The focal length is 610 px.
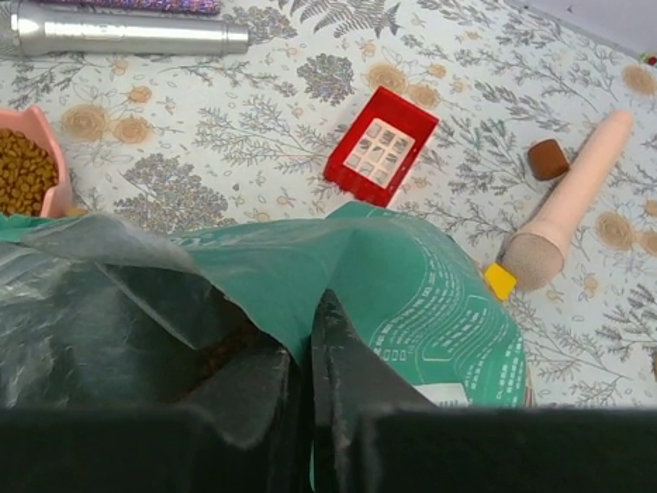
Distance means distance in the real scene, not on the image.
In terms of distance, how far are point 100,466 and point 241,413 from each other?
0.149 ft

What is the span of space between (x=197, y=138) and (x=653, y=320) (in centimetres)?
43.7

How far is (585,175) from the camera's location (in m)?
0.560

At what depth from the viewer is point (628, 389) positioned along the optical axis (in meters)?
0.517

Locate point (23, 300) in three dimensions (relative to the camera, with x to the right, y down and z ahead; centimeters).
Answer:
(-9.0, 1.6, 17.6)

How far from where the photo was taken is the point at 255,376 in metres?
0.091

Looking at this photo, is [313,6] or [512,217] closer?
[512,217]

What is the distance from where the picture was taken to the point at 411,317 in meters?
0.182

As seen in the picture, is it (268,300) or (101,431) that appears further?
(268,300)

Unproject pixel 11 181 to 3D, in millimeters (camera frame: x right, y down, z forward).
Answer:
(-236, -49, 444)

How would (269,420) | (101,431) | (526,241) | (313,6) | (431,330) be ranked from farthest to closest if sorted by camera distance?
(313,6) → (526,241) → (431,330) → (269,420) → (101,431)

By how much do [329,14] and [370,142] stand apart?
6.35 inches

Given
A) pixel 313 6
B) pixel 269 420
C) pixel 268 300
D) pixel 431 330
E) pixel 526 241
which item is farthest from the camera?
pixel 313 6

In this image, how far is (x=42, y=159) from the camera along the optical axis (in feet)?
1.513

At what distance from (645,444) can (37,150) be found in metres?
0.502

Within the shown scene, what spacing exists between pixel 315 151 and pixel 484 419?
53.1cm

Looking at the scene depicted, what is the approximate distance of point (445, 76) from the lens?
0.621 meters

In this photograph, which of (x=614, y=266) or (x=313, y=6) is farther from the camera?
(x=313, y=6)

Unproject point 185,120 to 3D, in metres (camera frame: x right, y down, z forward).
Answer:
(-0.130, -0.114, 0.543)

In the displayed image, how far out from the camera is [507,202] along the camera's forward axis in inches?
22.48

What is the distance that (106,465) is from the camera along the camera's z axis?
0.106 feet

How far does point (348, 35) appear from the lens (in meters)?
0.620

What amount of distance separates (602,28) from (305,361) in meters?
0.721
